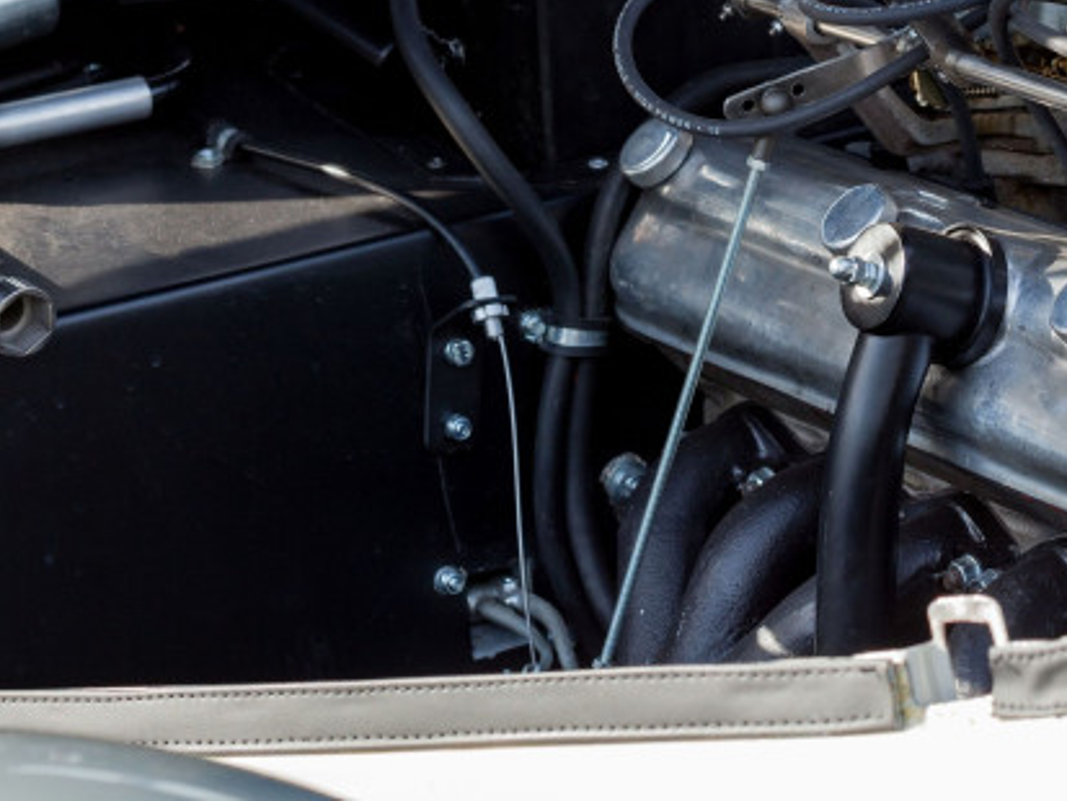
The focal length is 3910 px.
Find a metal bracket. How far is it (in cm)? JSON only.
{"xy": [812, 81], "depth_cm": 229.0}
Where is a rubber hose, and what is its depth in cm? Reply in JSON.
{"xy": [523, 213], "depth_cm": 236.7}
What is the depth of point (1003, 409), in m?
2.12
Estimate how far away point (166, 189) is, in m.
2.42
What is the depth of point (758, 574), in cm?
220.4
